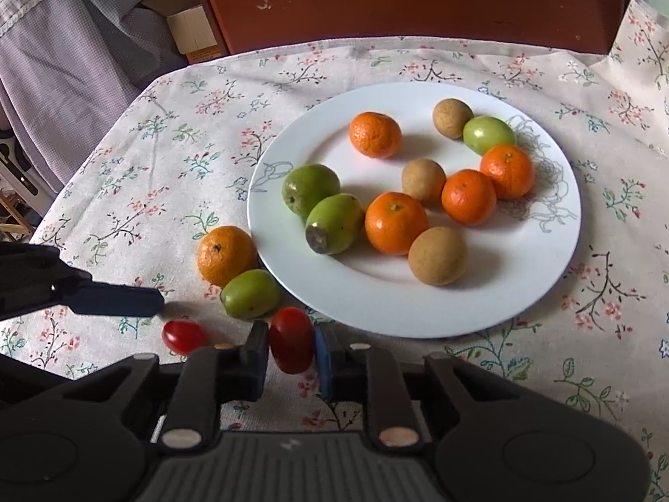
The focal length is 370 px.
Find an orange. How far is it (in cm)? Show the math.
Location: (395, 219)
Edge pixels: (374, 247), (413, 198)
Apparent size = √((413 − 374)² + (247 − 198)²) = 63 px
Physical size ≈ 3.1 cm
Distance from the camera = focal length × physical size ÷ apparent size = 370 × 3.1 ÷ 63 = 18.2 cm
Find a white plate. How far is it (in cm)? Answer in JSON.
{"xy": [521, 251], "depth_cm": 16.4}
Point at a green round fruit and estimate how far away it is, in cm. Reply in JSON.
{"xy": [483, 132], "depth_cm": 19.7}
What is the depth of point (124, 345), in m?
0.202
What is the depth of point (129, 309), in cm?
19.0
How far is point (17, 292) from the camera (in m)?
0.135
